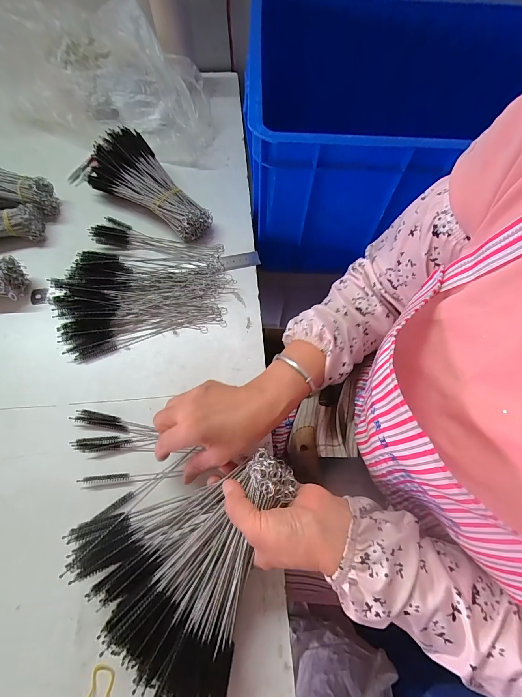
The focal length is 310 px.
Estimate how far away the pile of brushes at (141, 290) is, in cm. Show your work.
Endpoints: (49, 290), (233, 290)
Physical span ~ 26.4 cm
Apparent span = 233 - 49 = 184 px
Distance from the camera = focal length * physical span / apparent span = 310 * 26.4 / 184 = 44.5 cm
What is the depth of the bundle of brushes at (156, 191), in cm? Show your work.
Endpoints: (93, 148), (212, 217)
Physical span ~ 21.4 cm
Apparent span = sqrt((212 - 93)**2 + (217 - 148)**2) = 138 px
Distance from the camera = focal length * physical span / apparent span = 310 * 21.4 / 138 = 48.1 cm
